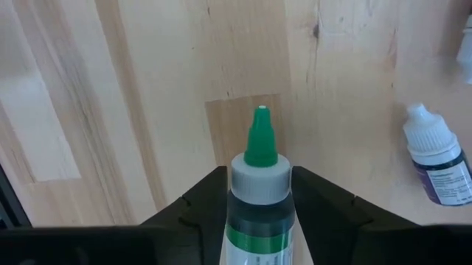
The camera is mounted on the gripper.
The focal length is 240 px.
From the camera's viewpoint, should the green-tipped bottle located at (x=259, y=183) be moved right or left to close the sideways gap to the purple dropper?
Right.
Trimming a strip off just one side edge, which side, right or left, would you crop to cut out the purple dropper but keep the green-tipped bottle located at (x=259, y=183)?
Right.
